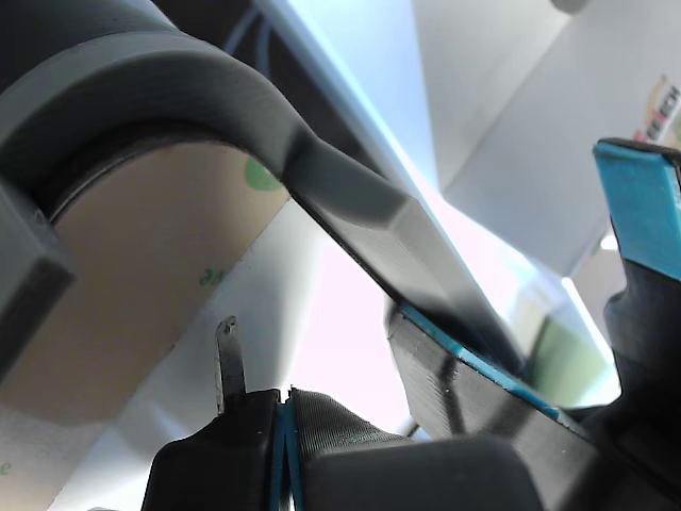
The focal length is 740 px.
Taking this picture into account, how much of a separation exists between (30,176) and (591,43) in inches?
11.90

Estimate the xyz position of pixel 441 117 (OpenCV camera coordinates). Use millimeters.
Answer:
(37, -65, 303)

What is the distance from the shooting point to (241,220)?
0.105 m

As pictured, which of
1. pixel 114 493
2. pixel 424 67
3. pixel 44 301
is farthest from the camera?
pixel 424 67

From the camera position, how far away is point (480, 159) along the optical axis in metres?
0.331

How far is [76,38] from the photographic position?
3.63 inches

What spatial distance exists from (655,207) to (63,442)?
0.407 ft

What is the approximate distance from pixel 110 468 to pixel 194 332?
29 millimetres

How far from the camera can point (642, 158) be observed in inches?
5.56

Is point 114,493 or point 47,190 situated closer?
point 47,190

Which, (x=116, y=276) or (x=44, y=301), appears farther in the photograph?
(x=116, y=276)

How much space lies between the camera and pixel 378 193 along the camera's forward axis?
0.355 ft

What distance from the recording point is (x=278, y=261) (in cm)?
11.8

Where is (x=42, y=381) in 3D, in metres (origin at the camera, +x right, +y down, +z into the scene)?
(-0.043, 0.015, 0.092)

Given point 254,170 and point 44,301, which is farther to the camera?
point 254,170

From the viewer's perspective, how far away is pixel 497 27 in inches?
11.67

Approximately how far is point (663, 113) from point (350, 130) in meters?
0.144

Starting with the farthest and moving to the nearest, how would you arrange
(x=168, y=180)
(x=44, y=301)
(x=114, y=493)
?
(x=114, y=493) > (x=168, y=180) > (x=44, y=301)

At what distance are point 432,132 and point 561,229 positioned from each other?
6.9 cm

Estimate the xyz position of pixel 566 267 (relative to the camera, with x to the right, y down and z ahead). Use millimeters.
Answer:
(90, -2, 298)

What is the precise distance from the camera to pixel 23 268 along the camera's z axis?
0.066 m

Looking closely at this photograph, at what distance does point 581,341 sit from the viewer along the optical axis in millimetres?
505

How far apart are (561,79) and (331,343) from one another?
23.4cm
